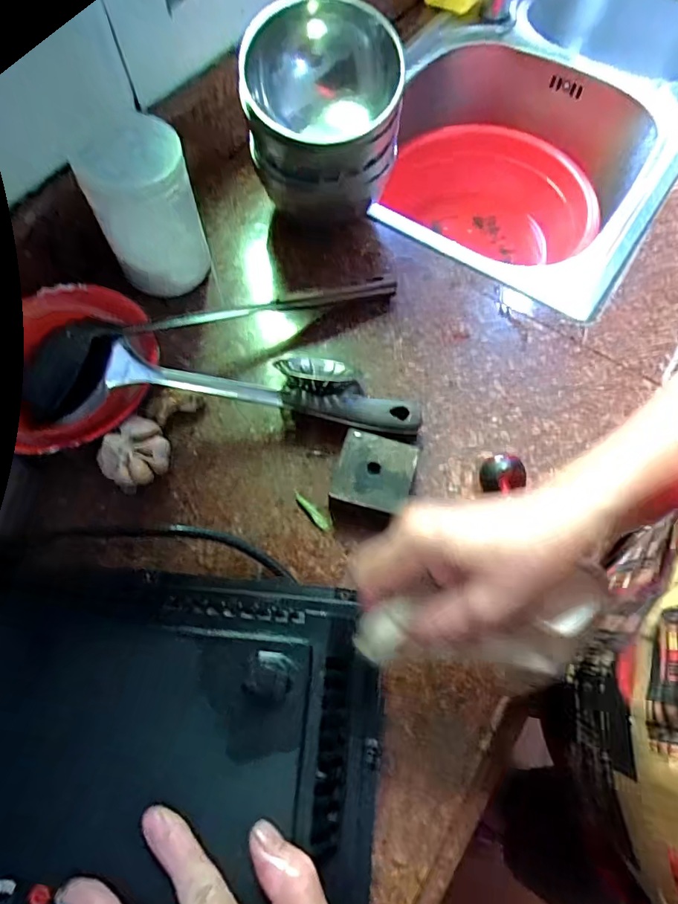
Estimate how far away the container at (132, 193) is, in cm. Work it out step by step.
Endpoints: (110, 126), (193, 290)
Real size ≈ 15.8 cm
Size in pixels = sqrt((193 - 110)^2 + (290 - 126)^2) = 184 px
Focal length ≈ 510 px
Depth = focal length * real size / size in pixels = 510 * 15.8 / 184 = 43.8 cm
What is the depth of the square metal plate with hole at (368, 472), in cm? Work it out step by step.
Endpoints: (334, 464), (413, 485)
Real size ≈ 6.4 cm
Size in pixels = sqrt((413 - 334)^2 + (485 - 464)^2) = 82 px
Depth = focal length * real size / size in pixels = 510 * 6.4 / 82 = 39.8 cm
